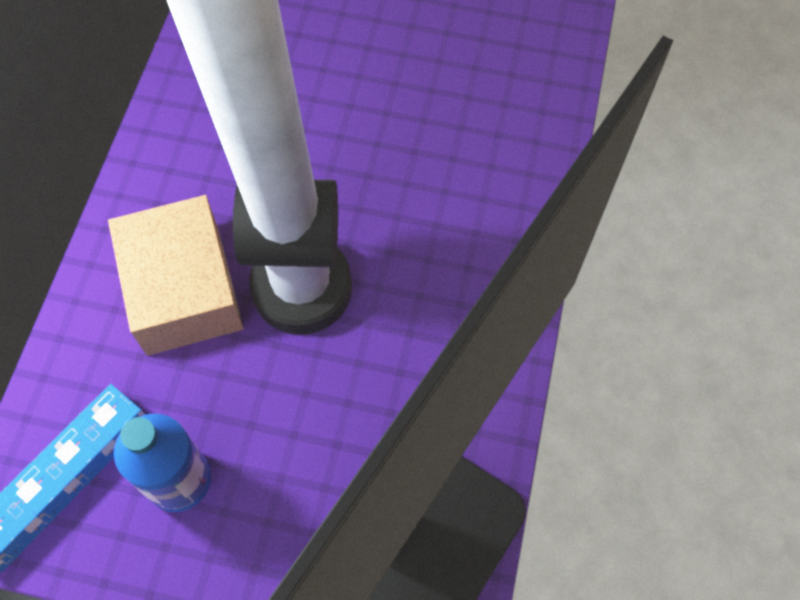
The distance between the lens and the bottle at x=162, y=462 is 84 cm.
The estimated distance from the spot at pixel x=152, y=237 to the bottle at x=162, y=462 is 28 cm.
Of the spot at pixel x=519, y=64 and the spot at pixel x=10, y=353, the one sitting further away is the spot at pixel x=10, y=353.
